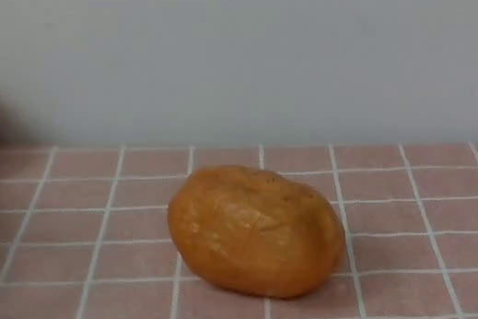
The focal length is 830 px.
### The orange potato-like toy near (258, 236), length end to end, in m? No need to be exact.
0.09 m

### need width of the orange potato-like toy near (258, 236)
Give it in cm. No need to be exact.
6 cm

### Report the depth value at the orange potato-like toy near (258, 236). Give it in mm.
406 mm

